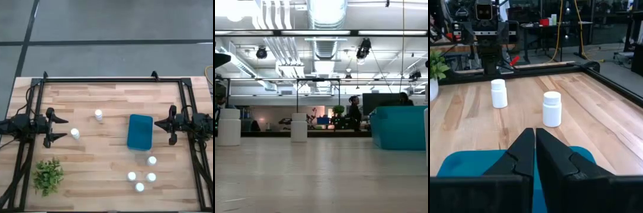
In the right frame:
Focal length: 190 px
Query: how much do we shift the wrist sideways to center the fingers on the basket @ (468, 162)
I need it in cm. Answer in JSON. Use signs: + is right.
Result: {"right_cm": -7.8}
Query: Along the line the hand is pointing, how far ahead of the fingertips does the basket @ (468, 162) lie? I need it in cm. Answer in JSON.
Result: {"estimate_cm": 11.4}
